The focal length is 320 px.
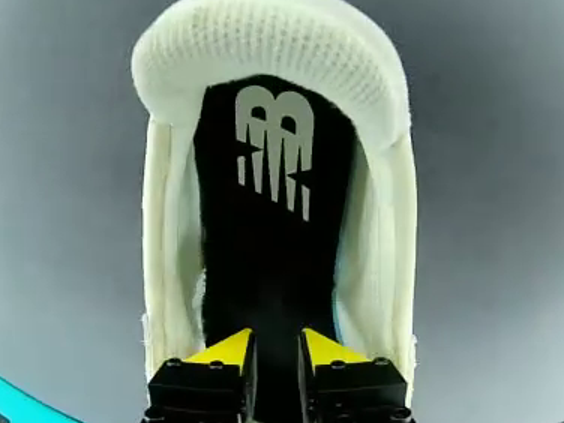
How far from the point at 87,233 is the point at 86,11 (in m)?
0.140

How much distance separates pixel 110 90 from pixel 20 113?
8.2cm

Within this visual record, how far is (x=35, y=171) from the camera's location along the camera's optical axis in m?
0.164

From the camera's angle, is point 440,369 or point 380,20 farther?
point 440,369

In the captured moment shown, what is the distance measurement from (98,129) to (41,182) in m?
0.062

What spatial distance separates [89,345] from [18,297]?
81mm

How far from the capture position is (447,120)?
0.149 m

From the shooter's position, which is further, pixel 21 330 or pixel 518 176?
pixel 21 330

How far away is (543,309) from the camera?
182mm

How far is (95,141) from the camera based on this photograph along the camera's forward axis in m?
0.158

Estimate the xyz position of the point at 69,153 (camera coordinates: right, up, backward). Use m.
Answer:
(-0.130, 0.035, -0.160)

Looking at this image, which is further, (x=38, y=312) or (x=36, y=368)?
(x=36, y=368)

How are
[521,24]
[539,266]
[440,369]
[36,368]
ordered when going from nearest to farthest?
[521,24] < [539,266] < [440,369] < [36,368]

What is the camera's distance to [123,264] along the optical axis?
7.06 inches

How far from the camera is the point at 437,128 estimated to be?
150 mm

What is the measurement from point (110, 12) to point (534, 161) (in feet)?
0.893

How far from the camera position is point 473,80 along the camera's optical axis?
0.141 meters

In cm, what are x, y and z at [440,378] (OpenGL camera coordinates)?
(12.4, -13.1, -20.0)

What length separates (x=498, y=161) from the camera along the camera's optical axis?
0.153m

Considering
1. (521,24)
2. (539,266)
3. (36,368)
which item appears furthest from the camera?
(36,368)

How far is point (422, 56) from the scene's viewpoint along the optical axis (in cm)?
14.0

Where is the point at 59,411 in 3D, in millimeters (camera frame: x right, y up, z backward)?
(-257, -233, -243)

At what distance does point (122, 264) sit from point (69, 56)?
136 millimetres
